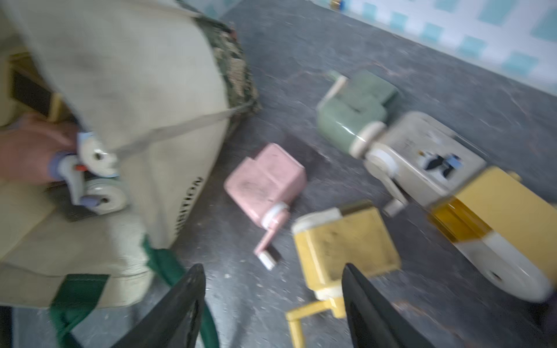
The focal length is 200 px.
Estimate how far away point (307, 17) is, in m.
0.399
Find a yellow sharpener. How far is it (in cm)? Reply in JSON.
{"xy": [341, 236], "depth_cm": 18.6}
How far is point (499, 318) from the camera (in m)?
0.171
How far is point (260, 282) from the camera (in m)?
0.226
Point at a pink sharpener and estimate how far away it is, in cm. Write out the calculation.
Pixel: (267, 180)
Endpoints: (224, 188), (289, 213)
Size in pixels = sqrt((289 - 224)^2 + (213 - 188)^2) = 70 px
Physical size ≈ 7.7 cm
Distance from the camera = focal length * physical size / size in pixels = 200 * 7.7 / 70 = 22.0 cm
